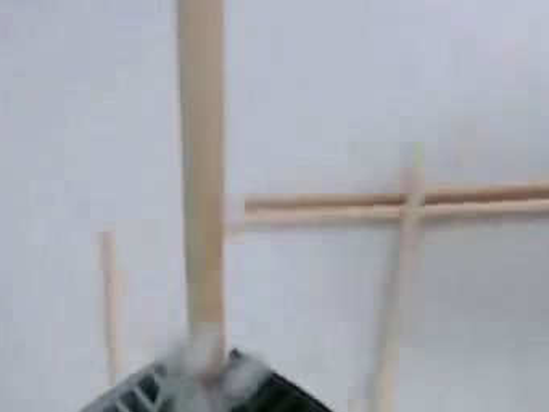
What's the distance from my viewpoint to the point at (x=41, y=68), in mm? around 345 millimeters
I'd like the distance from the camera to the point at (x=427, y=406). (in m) around 0.292 meters
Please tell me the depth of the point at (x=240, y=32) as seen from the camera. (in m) around 0.333 meters
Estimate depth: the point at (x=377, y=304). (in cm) around 30.2 centimeters
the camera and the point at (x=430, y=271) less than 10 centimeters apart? nope
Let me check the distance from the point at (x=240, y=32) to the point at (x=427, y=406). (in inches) around 7.1 inches
